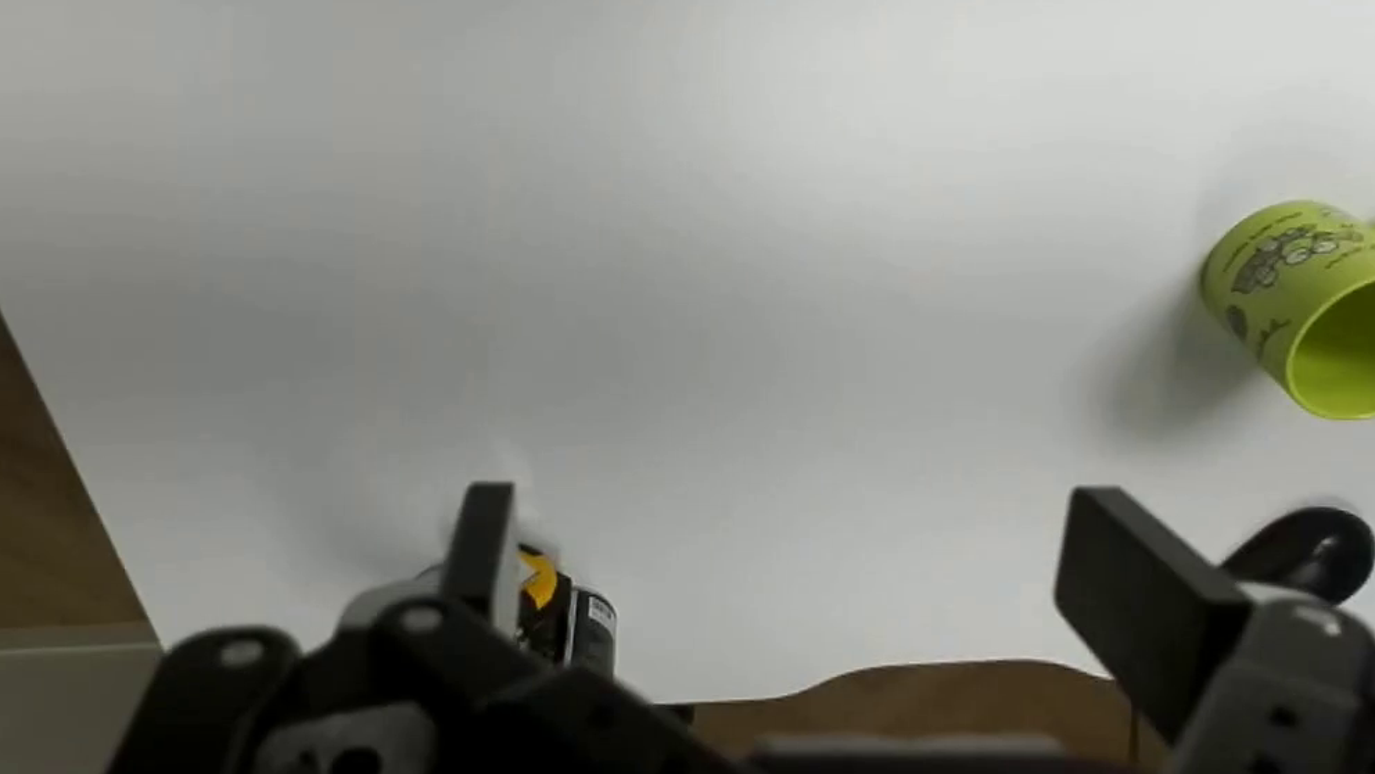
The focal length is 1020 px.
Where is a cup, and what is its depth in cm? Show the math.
Location: (1335, 343)
Opposite edges: (1333, 418), (1348, 213)
Span in the image = √((1348 - 1333)² + (418 - 213)²) = 206 px
True span ≈ 10.6 cm
Distance from the camera = focal length · true span / span in the image = 1020 · 10.6 / 206 = 52.5 cm
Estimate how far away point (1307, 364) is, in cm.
56.8
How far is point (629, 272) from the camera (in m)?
0.60
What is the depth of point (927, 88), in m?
0.54
